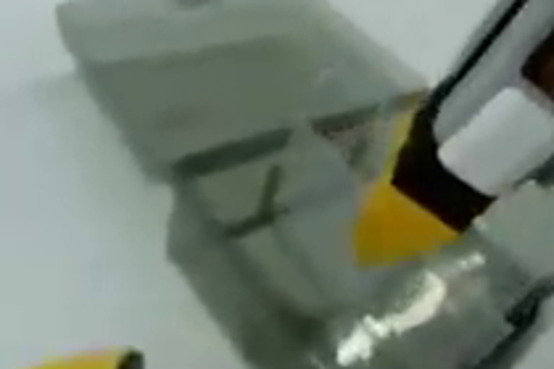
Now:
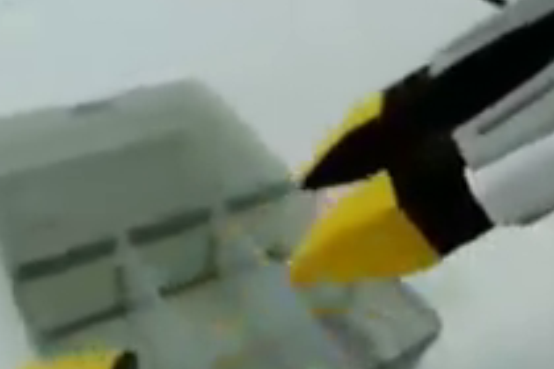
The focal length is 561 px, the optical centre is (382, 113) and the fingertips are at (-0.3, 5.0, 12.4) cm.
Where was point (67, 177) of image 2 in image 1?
[183, 70]
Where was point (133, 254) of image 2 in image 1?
[307, 149]
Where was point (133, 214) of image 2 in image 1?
[271, 116]
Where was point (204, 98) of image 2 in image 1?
[312, 2]
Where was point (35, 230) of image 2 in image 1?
[162, 125]
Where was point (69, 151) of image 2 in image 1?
[181, 43]
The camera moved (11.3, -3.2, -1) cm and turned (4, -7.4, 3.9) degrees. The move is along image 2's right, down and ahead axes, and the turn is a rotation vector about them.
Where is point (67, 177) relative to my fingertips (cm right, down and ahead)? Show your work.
Same point in image 1: (183, 70)
Lens distortion: too large to triangulate
Depth by eye ≈ 27.4 cm
Right of the camera ≈ -17.5 cm
Down from the camera ≈ 3.6 cm
Offset = (right, down, depth) − fingertips = (-17.5, 3.6, 27.4) − (-0.3, 5.0, 12.4) = (-17.2, -1.4, 15.0) cm
Would closing now pinch that exact spot? no
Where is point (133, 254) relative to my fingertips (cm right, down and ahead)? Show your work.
Same point in image 1: (307, 149)
Lens distortion: too large to triangulate
Depth by eye ≈ 22.1 cm
Right of the camera ≈ -10.8 cm
Down from the camera ≈ 6.1 cm
Offset = (right, down, depth) − fingertips = (-10.8, 6.1, 22.1) − (-0.3, 5.0, 12.4) = (-10.5, 1.1, 9.7) cm
Would closing now pinch that exact spot? no
